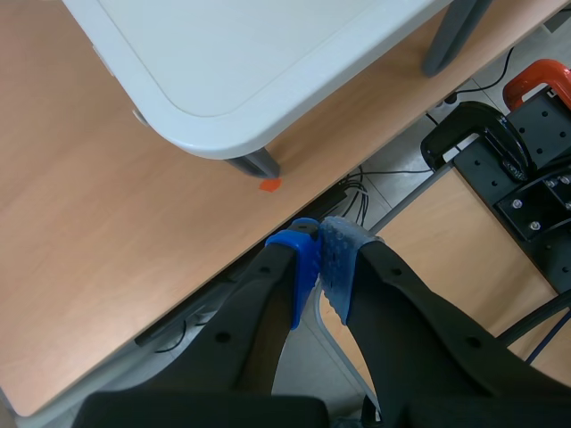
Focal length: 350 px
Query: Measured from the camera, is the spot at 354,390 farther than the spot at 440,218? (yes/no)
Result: Yes
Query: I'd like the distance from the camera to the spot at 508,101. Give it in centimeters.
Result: The depth is 47.2 cm.
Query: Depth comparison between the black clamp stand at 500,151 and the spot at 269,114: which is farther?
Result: The black clamp stand at 500,151, I'd say.
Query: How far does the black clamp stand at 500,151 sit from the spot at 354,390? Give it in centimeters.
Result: Looks like 102.8 cm.
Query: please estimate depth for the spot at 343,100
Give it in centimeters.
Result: Looks like 44.8 cm.
